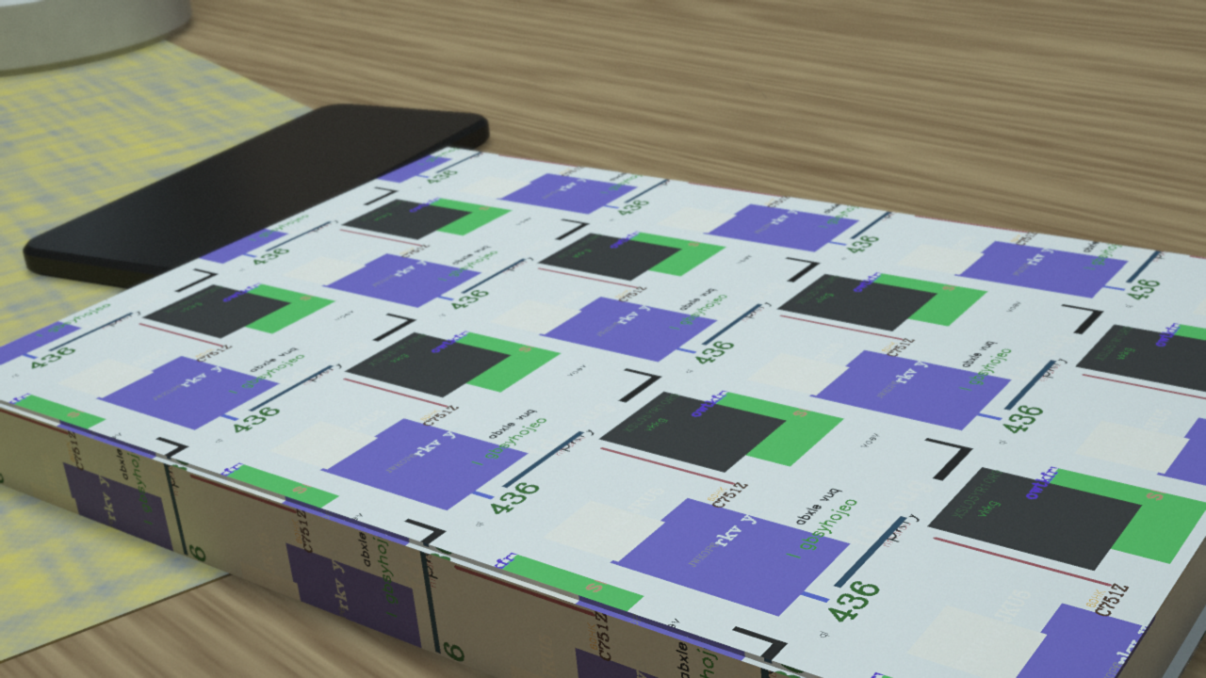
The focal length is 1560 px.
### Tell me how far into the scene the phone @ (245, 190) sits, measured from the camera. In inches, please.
18.8 inches

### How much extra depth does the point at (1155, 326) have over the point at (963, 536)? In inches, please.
2.5 inches

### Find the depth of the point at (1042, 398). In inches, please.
11.1 inches

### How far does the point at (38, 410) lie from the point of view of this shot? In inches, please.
12.4 inches

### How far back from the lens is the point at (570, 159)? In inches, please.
20.0 inches

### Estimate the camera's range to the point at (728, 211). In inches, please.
15.2 inches

